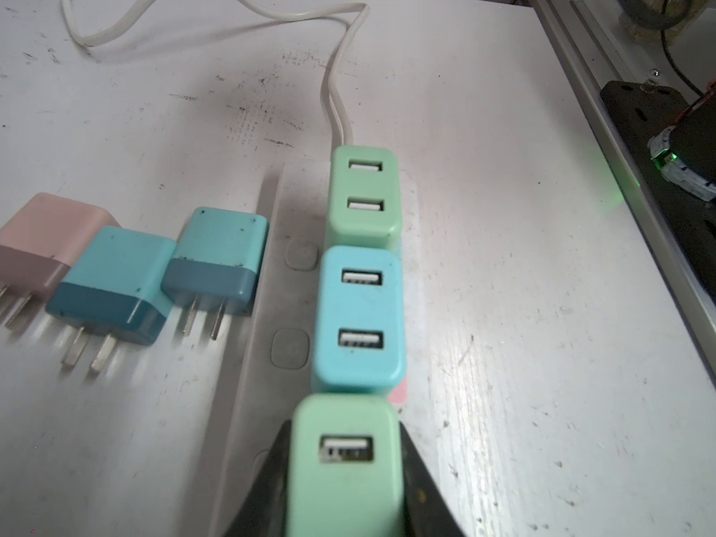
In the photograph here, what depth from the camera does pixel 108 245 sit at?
137mm

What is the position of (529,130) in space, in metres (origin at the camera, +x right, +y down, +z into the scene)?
(0.141, -0.107, 0.256)

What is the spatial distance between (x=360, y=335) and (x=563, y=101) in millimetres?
312

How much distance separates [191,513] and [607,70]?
0.46m

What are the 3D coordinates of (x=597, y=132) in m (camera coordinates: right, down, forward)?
(0.206, -0.110, 0.270)

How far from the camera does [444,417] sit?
15.0 cm

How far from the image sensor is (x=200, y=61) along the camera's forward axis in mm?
243

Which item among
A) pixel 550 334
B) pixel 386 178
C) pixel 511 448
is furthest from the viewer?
pixel 550 334

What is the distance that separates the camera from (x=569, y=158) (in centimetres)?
24.7

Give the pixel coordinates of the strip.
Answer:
(278, 394)

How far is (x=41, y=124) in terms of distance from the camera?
19.4 centimetres

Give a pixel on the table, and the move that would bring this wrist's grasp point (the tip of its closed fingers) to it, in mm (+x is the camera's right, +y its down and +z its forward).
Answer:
(518, 326), offset (96, -19, 82)

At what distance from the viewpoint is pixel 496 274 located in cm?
19.0

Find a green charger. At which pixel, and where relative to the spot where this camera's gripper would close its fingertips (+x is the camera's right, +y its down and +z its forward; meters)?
(363, 195), offset (0.008, -0.073, 0.012)

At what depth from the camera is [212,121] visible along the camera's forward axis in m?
0.21

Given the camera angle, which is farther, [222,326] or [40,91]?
[40,91]

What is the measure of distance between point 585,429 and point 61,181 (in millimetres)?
322

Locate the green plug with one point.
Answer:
(344, 419)

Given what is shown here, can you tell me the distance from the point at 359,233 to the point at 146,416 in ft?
0.41

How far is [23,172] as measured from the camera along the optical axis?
176 mm

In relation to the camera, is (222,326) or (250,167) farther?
(250,167)
